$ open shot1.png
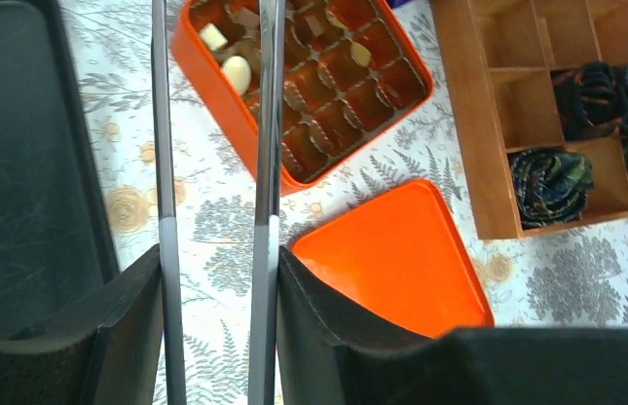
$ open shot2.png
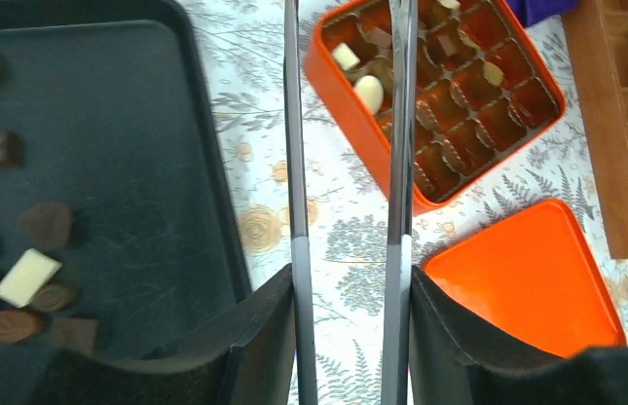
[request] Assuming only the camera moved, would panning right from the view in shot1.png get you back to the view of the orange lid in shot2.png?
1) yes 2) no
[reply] 2)
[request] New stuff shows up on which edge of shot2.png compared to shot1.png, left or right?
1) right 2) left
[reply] 2)
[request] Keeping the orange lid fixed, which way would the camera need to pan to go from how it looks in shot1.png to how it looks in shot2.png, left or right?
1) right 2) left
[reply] 2)
